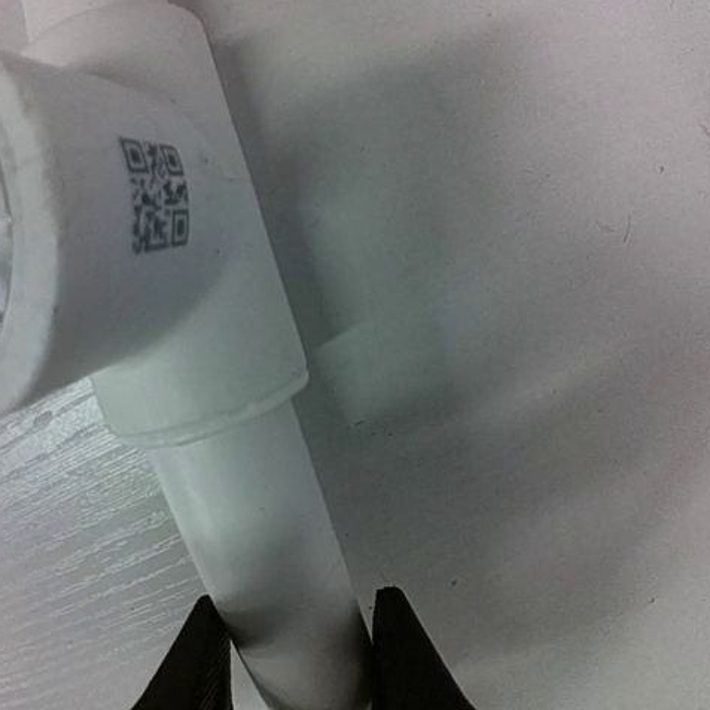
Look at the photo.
Prompt: For alignment with the white pipe at pixel (241, 487), how much vertical motion in the tool frame does the gripper need, in millimeters?
Response: Up: 38 millimetres

Prompt: How far does the white pipe at pixel (241, 487) sit to either side of the jaws, in millimeters?
Response: Left: 11 millimetres

